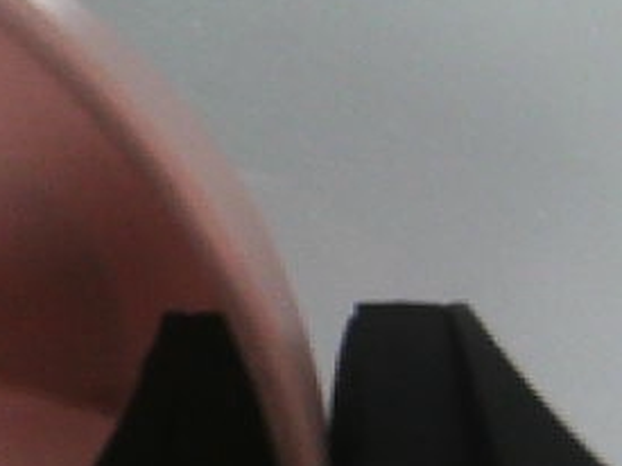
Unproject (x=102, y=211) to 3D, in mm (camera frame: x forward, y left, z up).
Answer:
(150, 28, 3)

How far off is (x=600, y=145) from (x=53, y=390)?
0.16 meters

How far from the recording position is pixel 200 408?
0.330ft

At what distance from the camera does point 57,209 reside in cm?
15.0

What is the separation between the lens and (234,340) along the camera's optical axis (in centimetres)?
11.2

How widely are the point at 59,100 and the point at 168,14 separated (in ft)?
0.47

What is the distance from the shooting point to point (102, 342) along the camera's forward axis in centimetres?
15.7

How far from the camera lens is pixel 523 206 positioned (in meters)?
0.27

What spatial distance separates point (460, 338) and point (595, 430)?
16.3cm

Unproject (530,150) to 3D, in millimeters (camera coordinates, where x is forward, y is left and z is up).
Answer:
(270, -53, 20)

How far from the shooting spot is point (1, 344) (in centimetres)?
15.9

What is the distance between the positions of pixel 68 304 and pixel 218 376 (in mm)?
56

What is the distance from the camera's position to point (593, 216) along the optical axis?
0.27 meters

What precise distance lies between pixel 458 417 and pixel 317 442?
13 millimetres

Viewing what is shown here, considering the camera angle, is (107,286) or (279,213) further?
(279,213)

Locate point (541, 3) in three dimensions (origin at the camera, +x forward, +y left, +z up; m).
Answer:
(0.274, -0.058, 0.057)

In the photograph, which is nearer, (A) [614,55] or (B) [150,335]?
(B) [150,335]

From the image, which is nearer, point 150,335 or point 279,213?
point 150,335

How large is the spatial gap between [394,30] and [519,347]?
0.08 metres

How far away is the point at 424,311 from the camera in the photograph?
0.12 metres

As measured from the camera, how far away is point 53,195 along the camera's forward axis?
0.15m
